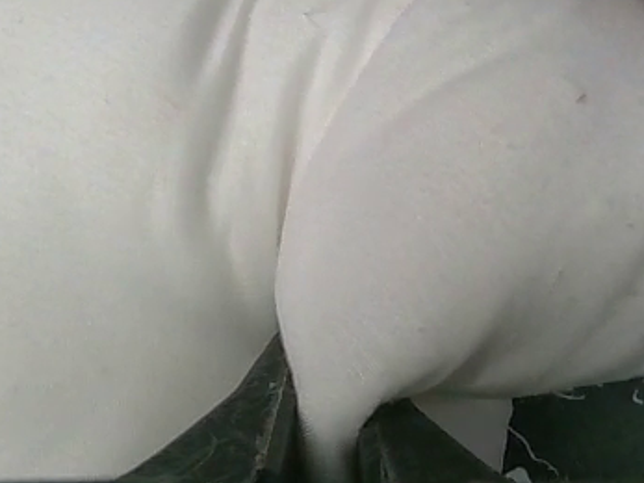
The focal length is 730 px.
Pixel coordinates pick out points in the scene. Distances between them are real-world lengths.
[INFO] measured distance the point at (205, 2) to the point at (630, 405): 6.8 inches
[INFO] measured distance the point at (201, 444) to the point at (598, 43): 3.5 inches
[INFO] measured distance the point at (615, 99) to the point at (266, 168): 2.7 inches
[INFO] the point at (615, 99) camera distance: 4.6 inches
